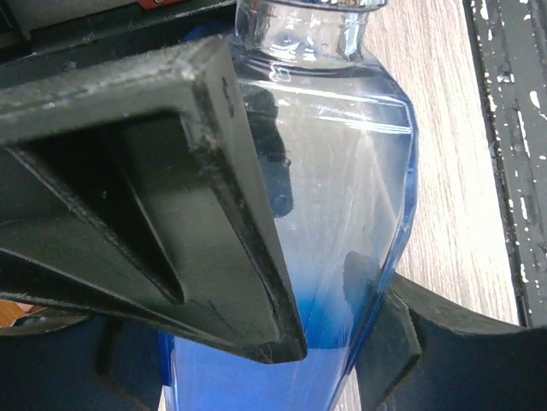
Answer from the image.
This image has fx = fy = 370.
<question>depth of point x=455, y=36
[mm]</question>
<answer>337</answer>
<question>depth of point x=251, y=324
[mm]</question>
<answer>77</answer>
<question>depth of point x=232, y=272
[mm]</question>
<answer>67</answer>
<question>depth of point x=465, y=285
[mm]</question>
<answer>307</answer>
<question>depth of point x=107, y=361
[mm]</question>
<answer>80</answer>
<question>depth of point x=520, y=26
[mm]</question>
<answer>313</answer>
